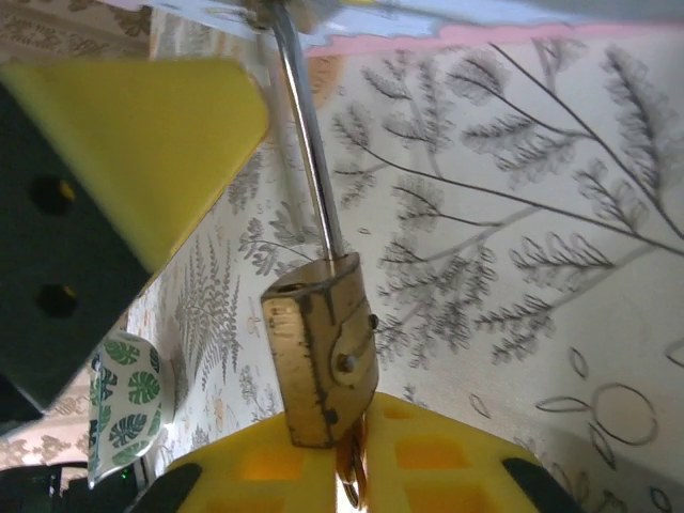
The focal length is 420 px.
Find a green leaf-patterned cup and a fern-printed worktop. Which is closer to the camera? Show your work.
Green leaf-patterned cup: at (128, 406), depth ≈ 28.7 cm
Fern-printed worktop: at (535, 267), depth ≈ 7.8 cm
Comparison: 7.8 < 28.7
Closer: fern-printed worktop
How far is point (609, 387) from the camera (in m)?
0.066
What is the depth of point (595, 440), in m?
0.067
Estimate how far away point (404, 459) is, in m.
0.071
